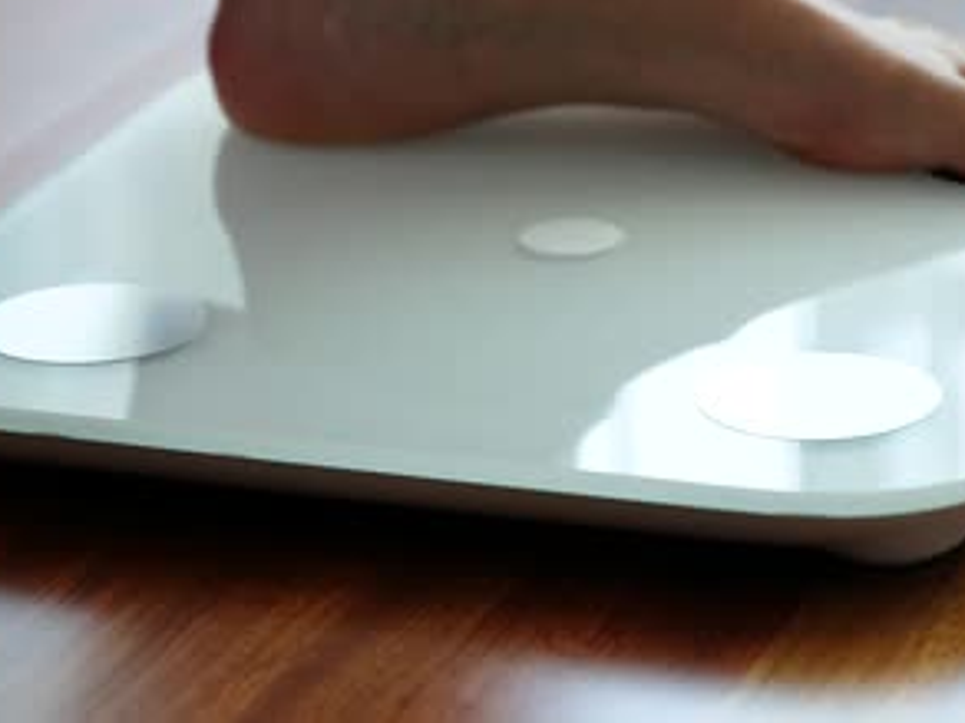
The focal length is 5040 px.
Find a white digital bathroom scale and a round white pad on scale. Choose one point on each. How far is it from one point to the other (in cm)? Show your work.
White digital bathroom scale: at (556, 318), depth ≈ 119.9 cm
Round white pad on scale: at (817, 394), depth ≈ 114.7 cm
Difference in the image plane ≈ 6.1 cm
Depth difference = 119.9 - 114.7 = 5.2 cm
Straight-line distance = √(difference in the image plane² + depth difference²) = √(6.1² + 5.2²) = 8.0 cm
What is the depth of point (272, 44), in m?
1.320
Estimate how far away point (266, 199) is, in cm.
128.7
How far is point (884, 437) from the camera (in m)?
1.125
